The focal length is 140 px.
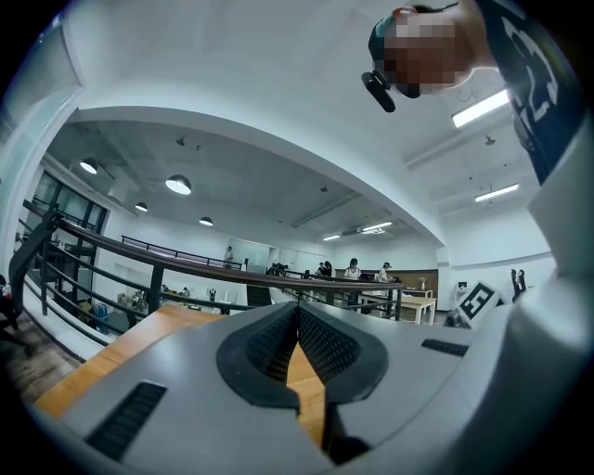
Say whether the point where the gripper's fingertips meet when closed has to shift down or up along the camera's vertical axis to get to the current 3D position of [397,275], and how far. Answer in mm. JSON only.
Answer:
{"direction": "down", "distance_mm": 1513}

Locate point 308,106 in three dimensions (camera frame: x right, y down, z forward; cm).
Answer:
(17.1, -165.6, 142.8)

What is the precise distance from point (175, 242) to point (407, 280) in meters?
9.314

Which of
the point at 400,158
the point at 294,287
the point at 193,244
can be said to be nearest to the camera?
the point at 294,287

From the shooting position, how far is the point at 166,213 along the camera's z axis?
15.211 feet

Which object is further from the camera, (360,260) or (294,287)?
(360,260)

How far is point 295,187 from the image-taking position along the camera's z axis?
13.531ft

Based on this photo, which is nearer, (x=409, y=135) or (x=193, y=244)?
(x=409, y=135)

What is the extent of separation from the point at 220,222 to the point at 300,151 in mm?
5283

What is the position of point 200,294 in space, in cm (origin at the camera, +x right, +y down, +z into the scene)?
(-487.0, 307.3, 606.4)

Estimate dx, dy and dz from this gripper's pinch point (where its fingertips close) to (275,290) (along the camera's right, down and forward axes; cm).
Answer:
(-87.6, 237.8, 567.5)

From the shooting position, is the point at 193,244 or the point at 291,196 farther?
the point at 193,244

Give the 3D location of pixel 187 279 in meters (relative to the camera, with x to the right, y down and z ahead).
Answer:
(-5.274, 2.203, 5.685)

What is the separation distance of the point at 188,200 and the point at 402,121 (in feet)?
23.722

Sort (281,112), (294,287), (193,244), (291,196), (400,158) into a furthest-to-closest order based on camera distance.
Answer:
(193,244) > (291,196) > (400,158) > (281,112) > (294,287)

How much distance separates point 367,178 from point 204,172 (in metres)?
4.304

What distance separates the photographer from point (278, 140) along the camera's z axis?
1.136 meters

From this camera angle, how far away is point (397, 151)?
2471 mm

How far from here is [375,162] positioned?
5.906 ft

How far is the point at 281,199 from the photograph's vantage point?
488.3 centimetres

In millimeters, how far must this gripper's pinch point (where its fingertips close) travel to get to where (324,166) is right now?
1531

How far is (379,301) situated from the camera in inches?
74.57

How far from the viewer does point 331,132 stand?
148.6cm

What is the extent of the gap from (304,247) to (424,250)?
15.931 feet

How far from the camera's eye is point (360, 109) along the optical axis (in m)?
1.865

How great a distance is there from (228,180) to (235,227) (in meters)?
2.223

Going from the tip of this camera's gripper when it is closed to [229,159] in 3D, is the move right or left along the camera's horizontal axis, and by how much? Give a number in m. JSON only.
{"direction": "left", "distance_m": 1.668}
